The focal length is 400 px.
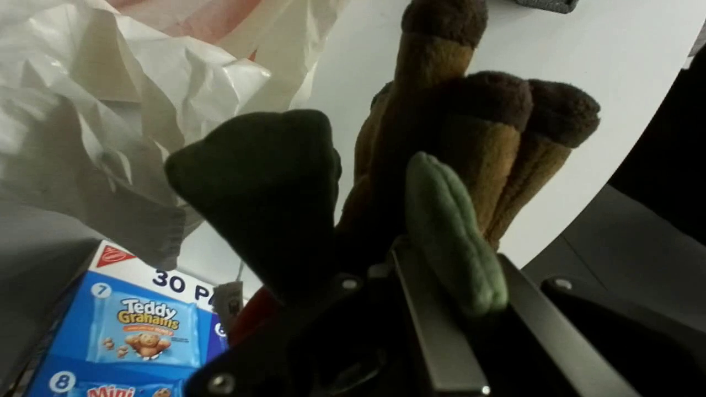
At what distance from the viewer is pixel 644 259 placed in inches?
33.67

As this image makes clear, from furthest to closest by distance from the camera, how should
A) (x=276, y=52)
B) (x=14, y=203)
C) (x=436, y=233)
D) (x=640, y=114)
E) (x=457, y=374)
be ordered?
(x=640, y=114), (x=14, y=203), (x=276, y=52), (x=436, y=233), (x=457, y=374)

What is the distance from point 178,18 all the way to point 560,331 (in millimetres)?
302

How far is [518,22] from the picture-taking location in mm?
320

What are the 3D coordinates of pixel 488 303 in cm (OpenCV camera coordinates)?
(3.2, 2.4, 9.6)

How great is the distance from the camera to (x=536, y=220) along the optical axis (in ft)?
1.50

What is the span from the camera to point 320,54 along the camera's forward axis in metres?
0.31

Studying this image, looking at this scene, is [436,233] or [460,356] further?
[436,233]

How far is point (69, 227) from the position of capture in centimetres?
37.3

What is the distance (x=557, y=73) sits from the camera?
352 millimetres

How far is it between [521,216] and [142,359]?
393 mm

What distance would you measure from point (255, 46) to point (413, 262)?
9.52 inches

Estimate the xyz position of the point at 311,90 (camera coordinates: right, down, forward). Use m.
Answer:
(-0.035, -0.091, 0.332)

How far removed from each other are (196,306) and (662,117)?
860mm

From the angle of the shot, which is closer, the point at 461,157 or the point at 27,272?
the point at 461,157

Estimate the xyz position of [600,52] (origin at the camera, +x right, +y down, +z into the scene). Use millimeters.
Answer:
(209, -127, 345)

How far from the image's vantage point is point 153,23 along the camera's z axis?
0.932 ft

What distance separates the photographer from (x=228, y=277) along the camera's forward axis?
17.58 inches

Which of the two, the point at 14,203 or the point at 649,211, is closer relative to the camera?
the point at 14,203

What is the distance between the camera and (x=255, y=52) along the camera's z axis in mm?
303

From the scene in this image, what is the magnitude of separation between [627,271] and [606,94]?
65.1 cm

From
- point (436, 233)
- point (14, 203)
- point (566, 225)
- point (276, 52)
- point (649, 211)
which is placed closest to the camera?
point (436, 233)

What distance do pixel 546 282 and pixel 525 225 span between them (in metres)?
0.36
